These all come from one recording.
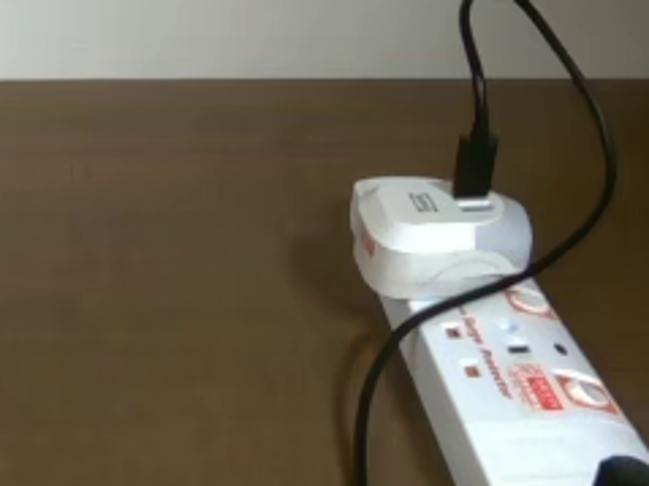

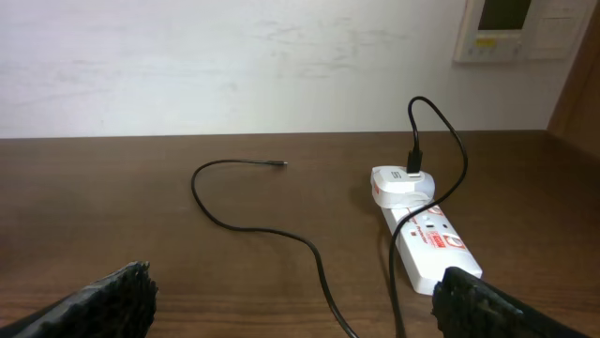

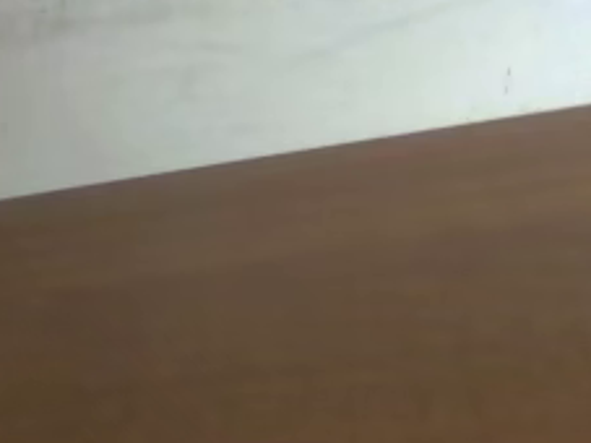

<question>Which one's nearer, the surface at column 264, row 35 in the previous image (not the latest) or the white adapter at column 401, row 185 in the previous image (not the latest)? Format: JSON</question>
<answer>{"value": "white adapter at column 401, row 185 in the previous image (not the latest)"}</answer>
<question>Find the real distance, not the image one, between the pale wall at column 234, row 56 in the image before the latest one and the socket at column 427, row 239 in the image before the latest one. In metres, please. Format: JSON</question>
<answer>{"value_m": 0.442}</answer>
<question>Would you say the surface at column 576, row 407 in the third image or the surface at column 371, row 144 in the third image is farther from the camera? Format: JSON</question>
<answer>{"value": "surface at column 371, row 144 in the third image"}</answer>
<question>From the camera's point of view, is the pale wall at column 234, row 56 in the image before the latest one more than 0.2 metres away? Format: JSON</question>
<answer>{"value": true}</answer>
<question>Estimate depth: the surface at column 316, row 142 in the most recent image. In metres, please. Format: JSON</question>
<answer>{"value_m": 0.626}</answer>
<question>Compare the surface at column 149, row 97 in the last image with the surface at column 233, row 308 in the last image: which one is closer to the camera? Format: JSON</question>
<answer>{"value": "surface at column 233, row 308 in the last image"}</answer>
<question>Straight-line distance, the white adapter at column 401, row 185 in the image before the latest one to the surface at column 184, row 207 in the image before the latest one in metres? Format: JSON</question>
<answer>{"value_m": 0.283}</answer>
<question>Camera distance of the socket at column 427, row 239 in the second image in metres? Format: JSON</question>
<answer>{"value_m": 0.315}</answer>
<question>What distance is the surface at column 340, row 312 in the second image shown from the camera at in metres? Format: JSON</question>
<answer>{"value_m": 0.275}</answer>
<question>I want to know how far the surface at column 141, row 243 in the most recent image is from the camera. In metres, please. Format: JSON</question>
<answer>{"value_m": 0.538}</answer>
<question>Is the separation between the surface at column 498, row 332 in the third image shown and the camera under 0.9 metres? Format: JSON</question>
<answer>{"value": true}</answer>
